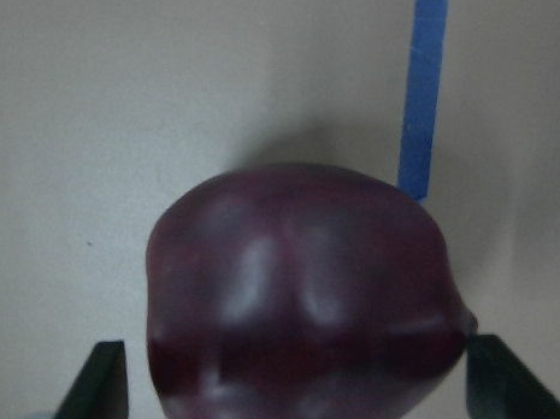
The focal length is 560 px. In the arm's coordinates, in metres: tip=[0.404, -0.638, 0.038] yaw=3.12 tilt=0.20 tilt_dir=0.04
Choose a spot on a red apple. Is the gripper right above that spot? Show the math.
Red apple: pixel (310, 316)
Where the gripper would land: (294, 353)
Error right in the image ≈ 0.008 m
Error up in the image ≈ 0.022 m
Image right, in the arm's axes = (cos(yaw), sin(yaw)) = (cos(3.12), sin(3.12)) = (-1.000, 0.022)
Image up, in the arm's axes = (-sin(yaw), cos(yaw)) = (-0.022, -1.000)
Move = error right * image right + error up * image up = 0.008 * (-1.000, 0.022) + 0.022 * (-0.022, -1.000) = (-0.008, -0.022) m
Goal = tip + move = (0.404, -0.638) + (-0.008, -0.022) = (0.396, -0.660) m
Length of the move = sqrt((-0.008)^2 + (-0.022)^2) = 0.023 m
Lined up (within 0.02 m)? 0.023 >= 0.02, so no
